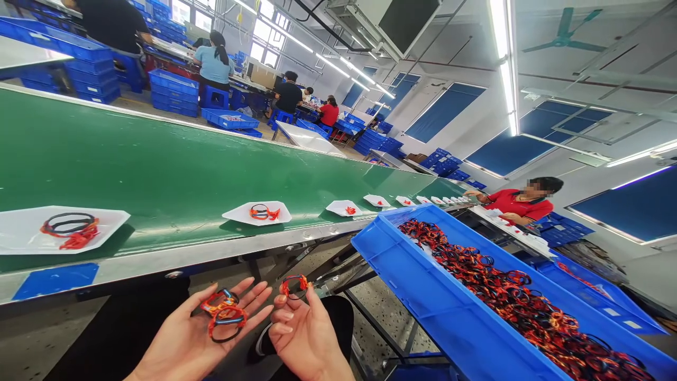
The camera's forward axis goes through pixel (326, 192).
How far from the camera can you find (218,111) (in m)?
2.367

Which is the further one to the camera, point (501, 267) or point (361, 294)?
point (361, 294)

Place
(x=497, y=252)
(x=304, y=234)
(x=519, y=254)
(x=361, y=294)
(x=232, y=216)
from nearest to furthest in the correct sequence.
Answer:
(x=232, y=216) → (x=304, y=234) → (x=497, y=252) → (x=361, y=294) → (x=519, y=254)

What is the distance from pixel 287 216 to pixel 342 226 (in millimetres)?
223

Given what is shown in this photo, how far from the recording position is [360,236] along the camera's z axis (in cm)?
40.9

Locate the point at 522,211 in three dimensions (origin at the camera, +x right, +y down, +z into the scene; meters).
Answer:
(1.922, 0.253, 1.625)

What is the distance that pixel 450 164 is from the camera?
6.543 metres

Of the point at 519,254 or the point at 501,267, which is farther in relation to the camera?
the point at 519,254

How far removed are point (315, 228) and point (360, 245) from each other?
125mm

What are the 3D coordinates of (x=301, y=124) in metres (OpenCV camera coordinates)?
(-0.448, -1.530, 2.850)

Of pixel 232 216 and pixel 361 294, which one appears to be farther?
pixel 361 294

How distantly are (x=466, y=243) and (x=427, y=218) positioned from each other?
148 millimetres

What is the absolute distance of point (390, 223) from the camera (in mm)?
344

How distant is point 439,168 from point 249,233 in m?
7.500

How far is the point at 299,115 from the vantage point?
4.195 meters

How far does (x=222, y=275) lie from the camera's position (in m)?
0.833

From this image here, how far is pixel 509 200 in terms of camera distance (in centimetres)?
170.5

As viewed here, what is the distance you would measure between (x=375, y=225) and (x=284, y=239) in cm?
20.2

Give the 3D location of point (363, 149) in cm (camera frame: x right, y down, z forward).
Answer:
(103.9, -163.7, 483.7)

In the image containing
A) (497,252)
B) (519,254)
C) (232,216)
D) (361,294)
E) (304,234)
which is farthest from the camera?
(519,254)

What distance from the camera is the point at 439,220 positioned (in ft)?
1.991

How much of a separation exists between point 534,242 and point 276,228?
6.754 ft

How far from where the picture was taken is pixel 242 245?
297mm
